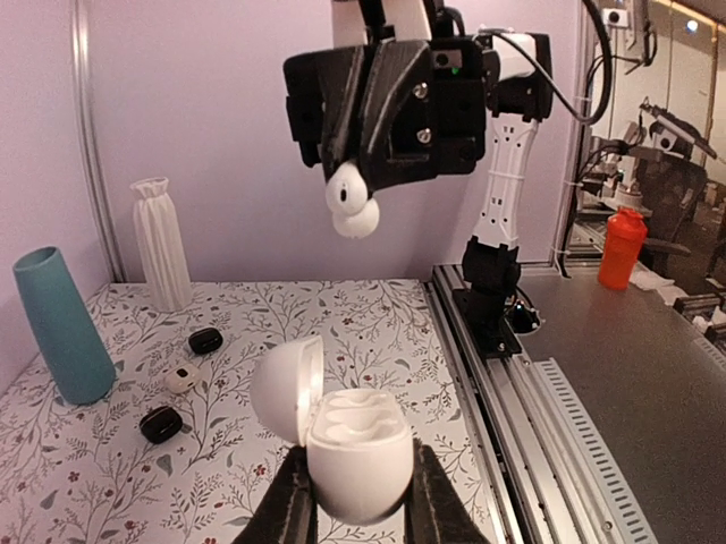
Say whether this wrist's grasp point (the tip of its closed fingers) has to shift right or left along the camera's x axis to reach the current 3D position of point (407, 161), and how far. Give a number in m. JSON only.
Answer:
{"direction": "right", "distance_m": 0.019}

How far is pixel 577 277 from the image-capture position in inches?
30.09

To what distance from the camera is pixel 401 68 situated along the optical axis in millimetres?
133

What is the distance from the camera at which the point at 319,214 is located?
76.4cm

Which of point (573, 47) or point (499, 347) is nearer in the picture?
point (499, 347)

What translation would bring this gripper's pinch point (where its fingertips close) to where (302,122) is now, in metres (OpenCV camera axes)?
(-0.030, -0.127, 0.098)

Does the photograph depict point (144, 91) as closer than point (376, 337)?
No

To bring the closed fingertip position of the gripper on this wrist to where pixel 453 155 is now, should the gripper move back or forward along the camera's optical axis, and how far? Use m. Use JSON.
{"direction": "forward", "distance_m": 0.085}

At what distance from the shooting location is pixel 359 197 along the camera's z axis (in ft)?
0.366

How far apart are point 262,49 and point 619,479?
2.788ft

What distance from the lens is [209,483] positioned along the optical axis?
1.153ft

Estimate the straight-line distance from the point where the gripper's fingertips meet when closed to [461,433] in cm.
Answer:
37.7

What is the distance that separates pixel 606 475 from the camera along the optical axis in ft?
1.091

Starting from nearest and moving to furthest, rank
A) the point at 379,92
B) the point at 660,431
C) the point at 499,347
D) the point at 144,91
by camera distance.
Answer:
the point at 379,92 → the point at 660,431 → the point at 499,347 → the point at 144,91

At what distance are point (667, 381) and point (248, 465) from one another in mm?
607

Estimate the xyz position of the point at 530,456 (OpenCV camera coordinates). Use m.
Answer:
(0.195, 0.216, 0.376)

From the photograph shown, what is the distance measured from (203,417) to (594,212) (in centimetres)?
131.7

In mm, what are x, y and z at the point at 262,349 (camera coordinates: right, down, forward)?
(-148, 127, 570)

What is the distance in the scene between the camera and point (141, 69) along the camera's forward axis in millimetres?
618

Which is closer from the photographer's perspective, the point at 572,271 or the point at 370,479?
the point at 370,479

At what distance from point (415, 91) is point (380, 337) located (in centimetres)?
48.7

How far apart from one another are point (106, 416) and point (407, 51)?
0.542 metres

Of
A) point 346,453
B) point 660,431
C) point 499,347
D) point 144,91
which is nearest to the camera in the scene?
point 346,453

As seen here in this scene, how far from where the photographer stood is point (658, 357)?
502mm

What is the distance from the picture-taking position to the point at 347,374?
52.1 cm

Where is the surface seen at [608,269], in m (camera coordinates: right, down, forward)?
(0.533, 0.005, 0.712)

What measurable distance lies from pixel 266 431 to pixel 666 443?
0.513m
